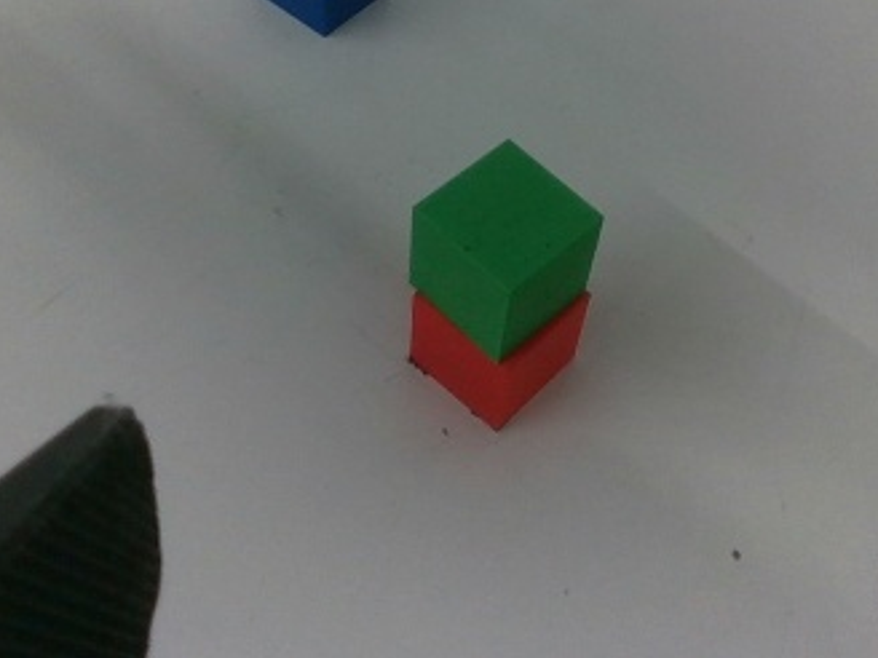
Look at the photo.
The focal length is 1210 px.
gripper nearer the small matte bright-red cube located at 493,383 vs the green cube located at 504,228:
green cube
